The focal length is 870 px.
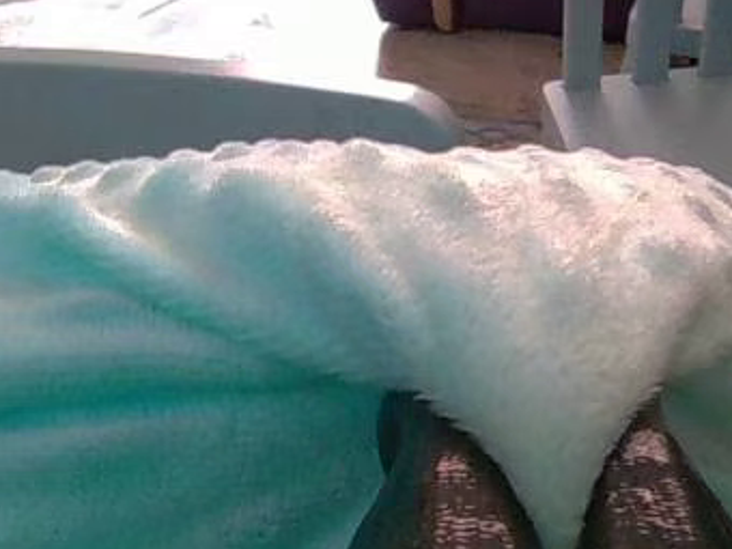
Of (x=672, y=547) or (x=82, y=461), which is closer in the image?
(x=672, y=547)

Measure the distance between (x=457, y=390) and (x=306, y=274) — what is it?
2.7 centimetres

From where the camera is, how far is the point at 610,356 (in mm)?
74

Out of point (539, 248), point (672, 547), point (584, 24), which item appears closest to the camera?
point (672, 547)

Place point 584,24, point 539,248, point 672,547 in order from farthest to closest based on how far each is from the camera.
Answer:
point 584,24
point 539,248
point 672,547

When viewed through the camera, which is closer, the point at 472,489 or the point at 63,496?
the point at 472,489

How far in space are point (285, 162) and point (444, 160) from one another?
20mm

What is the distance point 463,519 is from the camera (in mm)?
64

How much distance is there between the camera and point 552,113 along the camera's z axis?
1.006 meters

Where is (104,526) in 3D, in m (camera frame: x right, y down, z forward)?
(-0.028, 0.028, 0.097)

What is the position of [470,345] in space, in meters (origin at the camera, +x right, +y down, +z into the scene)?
(0.009, 0.006, 0.078)

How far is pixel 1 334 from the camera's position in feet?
0.349

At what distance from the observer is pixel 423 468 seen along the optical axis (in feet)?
0.229

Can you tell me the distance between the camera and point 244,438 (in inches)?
3.97

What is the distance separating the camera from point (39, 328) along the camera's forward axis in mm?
107

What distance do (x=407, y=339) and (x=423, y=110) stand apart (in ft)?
1.004

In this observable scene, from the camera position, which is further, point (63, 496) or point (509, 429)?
point (63, 496)

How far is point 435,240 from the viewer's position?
9.3 centimetres

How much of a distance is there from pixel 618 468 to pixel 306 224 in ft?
0.151

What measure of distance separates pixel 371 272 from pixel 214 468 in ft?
0.098

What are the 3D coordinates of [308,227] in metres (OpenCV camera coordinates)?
(-0.006, -0.005, 0.098)

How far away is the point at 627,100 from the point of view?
1007mm

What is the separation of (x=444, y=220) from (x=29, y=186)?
59 millimetres
